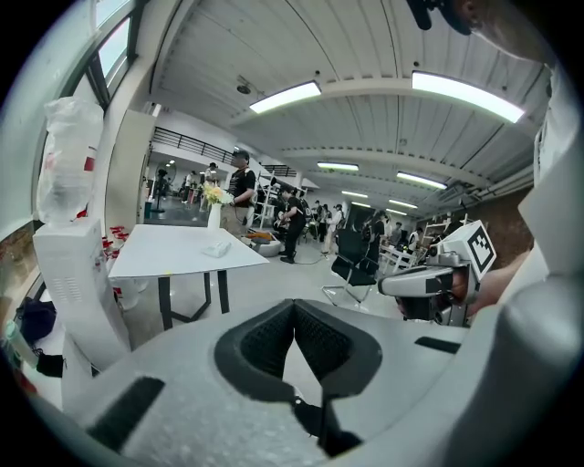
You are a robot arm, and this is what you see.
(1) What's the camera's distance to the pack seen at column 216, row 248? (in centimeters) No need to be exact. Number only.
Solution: 66
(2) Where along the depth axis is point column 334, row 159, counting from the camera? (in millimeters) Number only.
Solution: 3678
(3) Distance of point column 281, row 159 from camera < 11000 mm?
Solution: yes
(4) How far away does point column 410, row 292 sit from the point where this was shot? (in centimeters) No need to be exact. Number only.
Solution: 15
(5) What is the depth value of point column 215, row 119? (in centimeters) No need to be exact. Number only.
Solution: 238
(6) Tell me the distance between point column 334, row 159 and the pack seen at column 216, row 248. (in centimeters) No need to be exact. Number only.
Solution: 411
